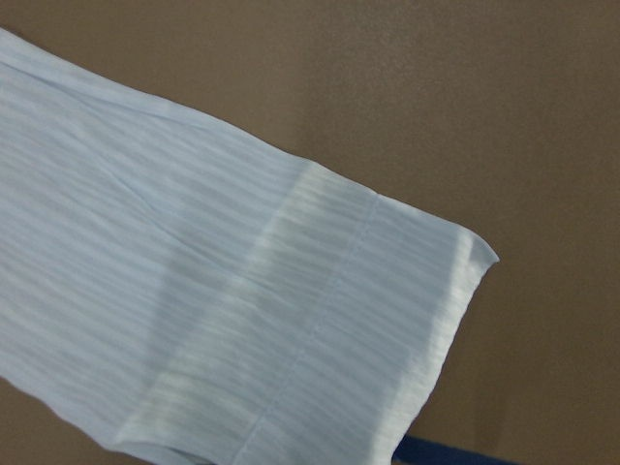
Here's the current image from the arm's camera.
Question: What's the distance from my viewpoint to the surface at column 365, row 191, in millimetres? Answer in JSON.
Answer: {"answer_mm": 164}

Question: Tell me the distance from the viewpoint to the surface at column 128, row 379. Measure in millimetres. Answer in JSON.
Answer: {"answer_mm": 163}

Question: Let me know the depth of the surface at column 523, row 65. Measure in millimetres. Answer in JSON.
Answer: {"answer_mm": 164}

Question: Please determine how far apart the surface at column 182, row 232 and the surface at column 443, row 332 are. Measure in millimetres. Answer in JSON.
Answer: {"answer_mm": 102}

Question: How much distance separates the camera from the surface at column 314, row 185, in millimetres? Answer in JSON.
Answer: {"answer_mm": 165}

